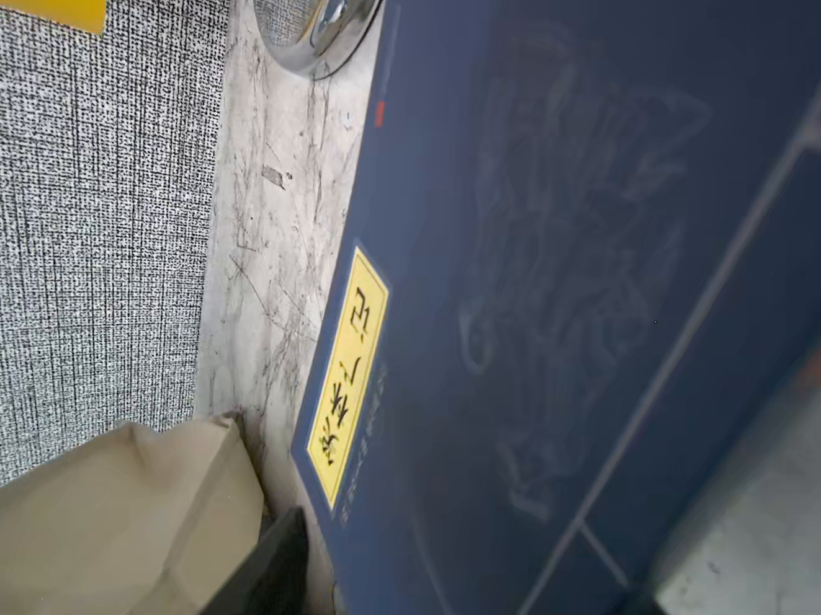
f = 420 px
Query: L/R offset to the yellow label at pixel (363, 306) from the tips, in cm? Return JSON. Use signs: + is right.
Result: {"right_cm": -2.4}
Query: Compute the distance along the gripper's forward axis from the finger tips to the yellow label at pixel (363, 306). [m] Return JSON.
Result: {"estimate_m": 0.058}
